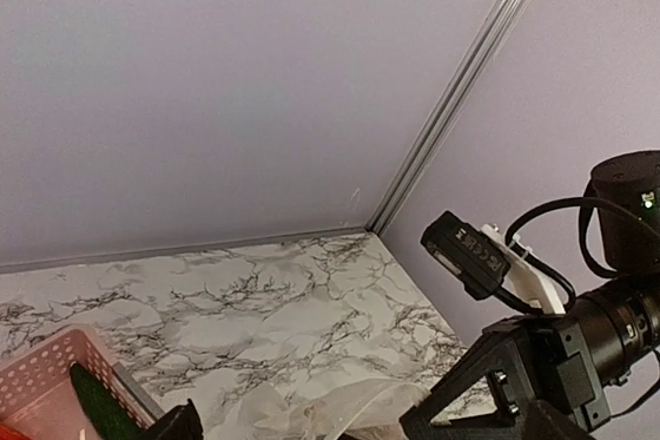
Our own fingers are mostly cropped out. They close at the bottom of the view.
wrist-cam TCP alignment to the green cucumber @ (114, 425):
left 9.7 in / down 9.1 in
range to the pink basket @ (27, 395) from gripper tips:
17.1 in
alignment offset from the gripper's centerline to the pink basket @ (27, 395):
left 14.1 in / down 8.2 in
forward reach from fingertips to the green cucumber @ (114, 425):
5.5 in
